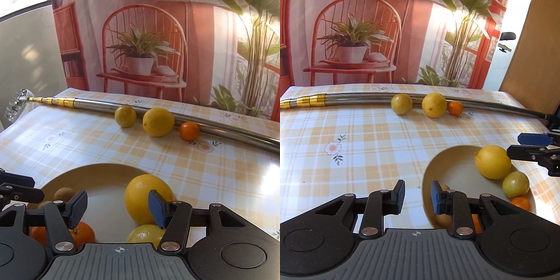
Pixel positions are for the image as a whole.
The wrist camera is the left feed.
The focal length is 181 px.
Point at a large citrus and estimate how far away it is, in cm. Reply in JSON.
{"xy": [143, 197], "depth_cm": 18.0}
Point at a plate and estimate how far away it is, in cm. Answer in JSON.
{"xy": [107, 176], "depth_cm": 25.8}
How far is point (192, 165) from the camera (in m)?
0.278
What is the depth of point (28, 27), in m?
0.932
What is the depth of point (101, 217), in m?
0.219
